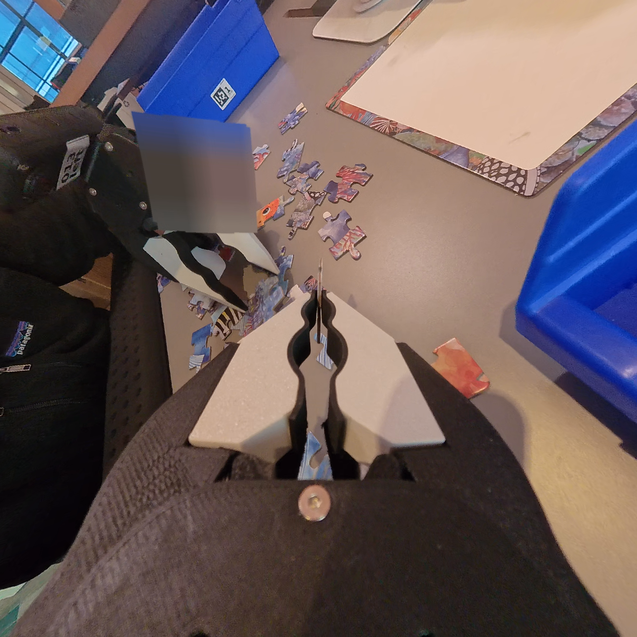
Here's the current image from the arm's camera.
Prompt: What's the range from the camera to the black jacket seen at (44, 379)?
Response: The black jacket seen at (44, 379) sits about 0.296 metres away.

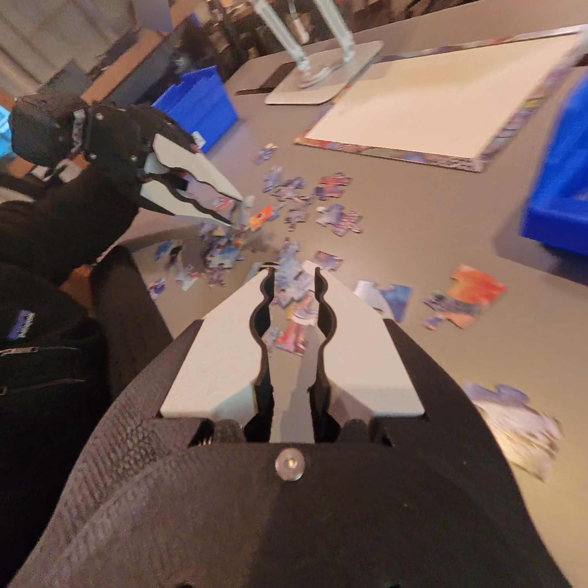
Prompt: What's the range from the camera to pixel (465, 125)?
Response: Pixel (465, 125) sits about 0.273 metres away.

